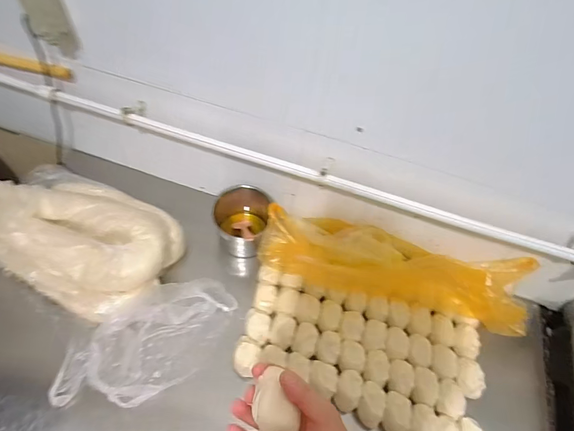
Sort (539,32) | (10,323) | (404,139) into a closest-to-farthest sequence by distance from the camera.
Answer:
(539,32)
(10,323)
(404,139)

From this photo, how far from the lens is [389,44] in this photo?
805mm

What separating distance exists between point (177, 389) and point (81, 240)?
341mm

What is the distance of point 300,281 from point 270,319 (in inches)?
3.94

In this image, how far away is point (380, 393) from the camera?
647 millimetres

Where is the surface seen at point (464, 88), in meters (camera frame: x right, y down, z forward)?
(0.365, -0.261, 0.754)

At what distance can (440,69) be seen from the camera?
30.13 inches

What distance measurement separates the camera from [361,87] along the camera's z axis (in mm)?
871

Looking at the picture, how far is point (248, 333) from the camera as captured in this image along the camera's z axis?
2.268 feet

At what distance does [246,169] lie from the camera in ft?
2.953

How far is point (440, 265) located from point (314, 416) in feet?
1.570

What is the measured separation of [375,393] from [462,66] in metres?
0.654

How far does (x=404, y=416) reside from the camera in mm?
625

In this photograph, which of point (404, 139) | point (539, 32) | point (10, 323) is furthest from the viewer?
point (404, 139)

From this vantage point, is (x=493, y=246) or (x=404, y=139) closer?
(x=493, y=246)

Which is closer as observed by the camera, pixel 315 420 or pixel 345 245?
pixel 315 420

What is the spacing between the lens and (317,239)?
0.783 m

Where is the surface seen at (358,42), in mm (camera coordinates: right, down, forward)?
(162, -392, 831)

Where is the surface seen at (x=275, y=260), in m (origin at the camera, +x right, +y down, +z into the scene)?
(-0.024, 0.089, 0.726)

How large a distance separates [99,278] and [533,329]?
2.942 ft

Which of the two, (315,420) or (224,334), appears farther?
(224,334)

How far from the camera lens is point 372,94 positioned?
0.867m

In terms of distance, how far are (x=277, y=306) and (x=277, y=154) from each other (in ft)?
1.148
